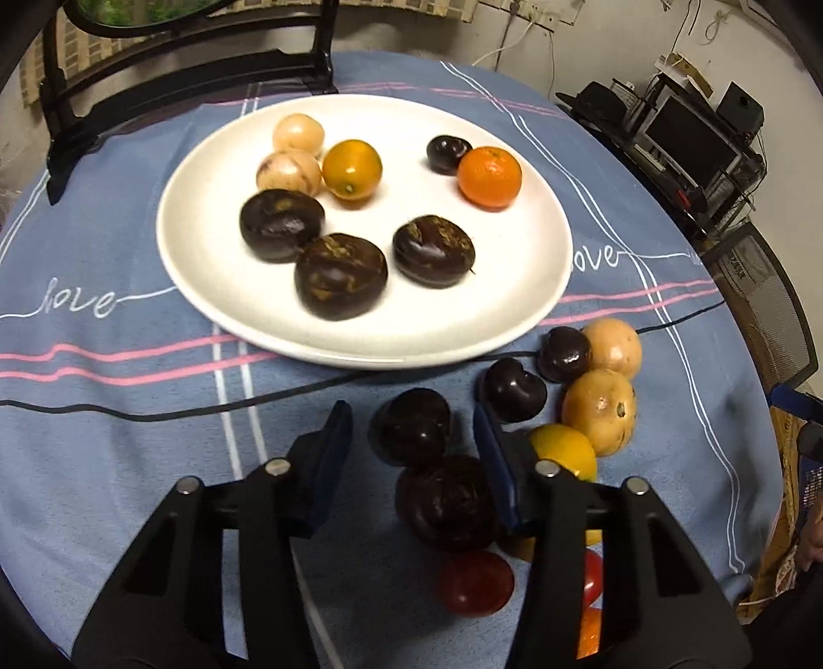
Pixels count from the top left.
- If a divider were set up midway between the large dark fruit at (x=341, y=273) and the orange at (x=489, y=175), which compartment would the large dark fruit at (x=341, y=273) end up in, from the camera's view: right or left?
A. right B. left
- B
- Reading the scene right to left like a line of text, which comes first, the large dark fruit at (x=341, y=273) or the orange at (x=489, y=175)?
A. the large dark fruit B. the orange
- B
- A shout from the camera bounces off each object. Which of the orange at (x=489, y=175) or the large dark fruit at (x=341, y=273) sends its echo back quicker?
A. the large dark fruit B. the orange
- A
